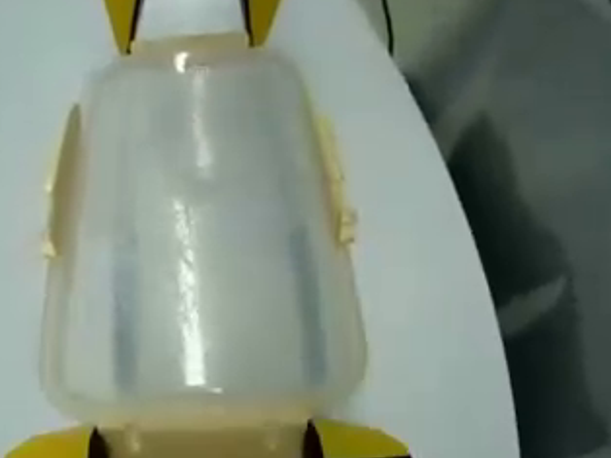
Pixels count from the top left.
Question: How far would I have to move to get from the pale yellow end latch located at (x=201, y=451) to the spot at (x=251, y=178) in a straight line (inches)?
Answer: About 5.4 in.

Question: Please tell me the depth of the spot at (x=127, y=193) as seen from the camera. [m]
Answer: 0.190 m from the camera.

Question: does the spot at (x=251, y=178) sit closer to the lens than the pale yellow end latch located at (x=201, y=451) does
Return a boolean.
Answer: false

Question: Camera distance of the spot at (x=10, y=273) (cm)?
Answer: Somewhere near 20.7 cm.

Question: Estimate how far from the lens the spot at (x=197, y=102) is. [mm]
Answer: Approximately 210 mm.

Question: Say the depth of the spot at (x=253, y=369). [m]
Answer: 0.171 m.

